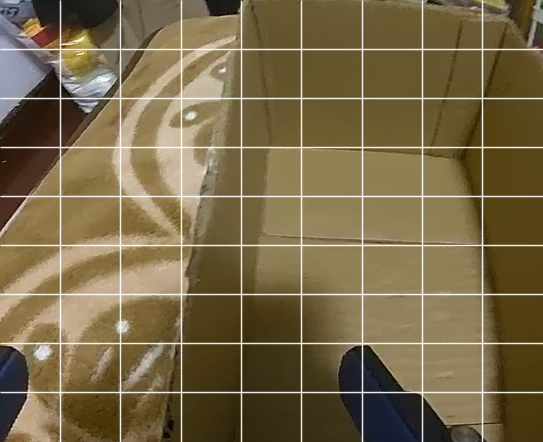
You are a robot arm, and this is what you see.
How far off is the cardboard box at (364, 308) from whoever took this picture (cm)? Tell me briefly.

Roughly 20.4cm.

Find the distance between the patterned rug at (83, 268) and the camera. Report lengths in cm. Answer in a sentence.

It's roughly 24.2cm from the lens.

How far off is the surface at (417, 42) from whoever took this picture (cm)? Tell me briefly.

19.1cm, roughly.

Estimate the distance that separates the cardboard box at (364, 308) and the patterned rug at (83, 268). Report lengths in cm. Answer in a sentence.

The distance is about 17.1cm.

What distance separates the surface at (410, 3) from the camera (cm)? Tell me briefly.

17.6cm from the camera.

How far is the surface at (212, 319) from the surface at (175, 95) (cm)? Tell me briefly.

Best guess: 28.7cm.

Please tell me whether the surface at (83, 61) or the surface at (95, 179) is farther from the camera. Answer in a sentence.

The surface at (83, 61) is farther.

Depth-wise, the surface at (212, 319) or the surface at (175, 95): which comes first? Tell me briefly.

Going with the surface at (212, 319).

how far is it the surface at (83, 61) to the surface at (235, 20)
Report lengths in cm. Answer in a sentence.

It's about 63.2cm.

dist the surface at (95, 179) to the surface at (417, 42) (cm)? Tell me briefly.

approx 24.3cm

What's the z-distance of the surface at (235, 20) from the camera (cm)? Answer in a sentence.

The depth is 44.4cm.

